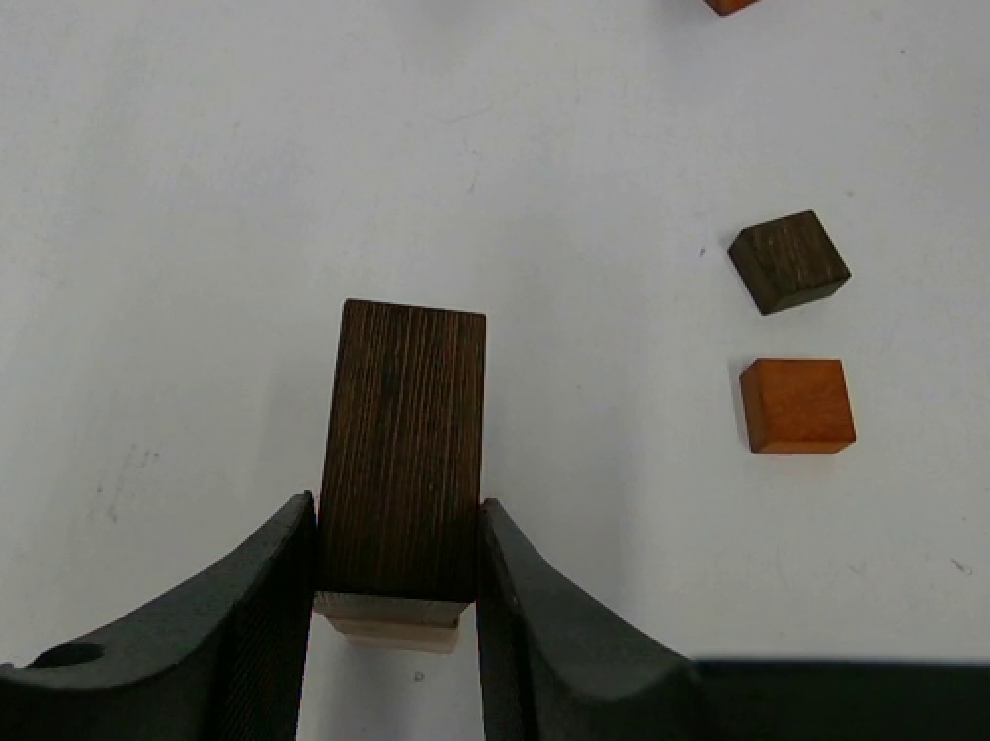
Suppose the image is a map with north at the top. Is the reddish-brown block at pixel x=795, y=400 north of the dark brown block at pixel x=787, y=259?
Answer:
No
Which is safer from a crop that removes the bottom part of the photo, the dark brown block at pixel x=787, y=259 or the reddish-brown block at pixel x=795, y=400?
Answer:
The dark brown block
